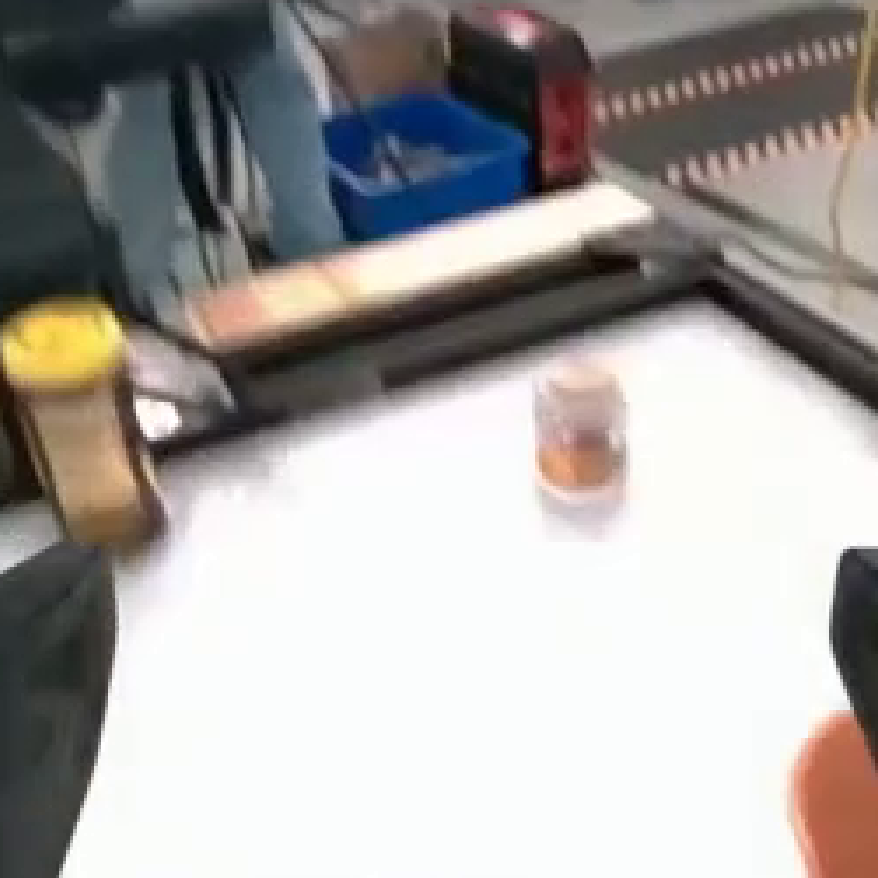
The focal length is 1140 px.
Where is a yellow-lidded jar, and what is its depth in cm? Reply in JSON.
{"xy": [61, 341], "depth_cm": 48.3}
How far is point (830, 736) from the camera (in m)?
0.30
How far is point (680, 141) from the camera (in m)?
2.95
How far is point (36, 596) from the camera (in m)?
0.09
